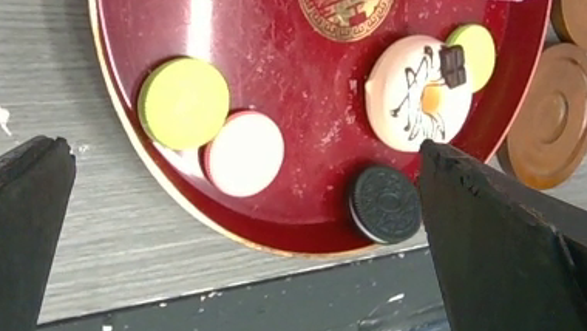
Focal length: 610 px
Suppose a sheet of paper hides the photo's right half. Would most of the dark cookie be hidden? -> yes
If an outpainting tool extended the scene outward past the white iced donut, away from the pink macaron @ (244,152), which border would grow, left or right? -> right
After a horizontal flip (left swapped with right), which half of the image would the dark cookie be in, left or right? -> left
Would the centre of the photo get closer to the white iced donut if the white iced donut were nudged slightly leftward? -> yes
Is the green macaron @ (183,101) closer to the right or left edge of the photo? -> left
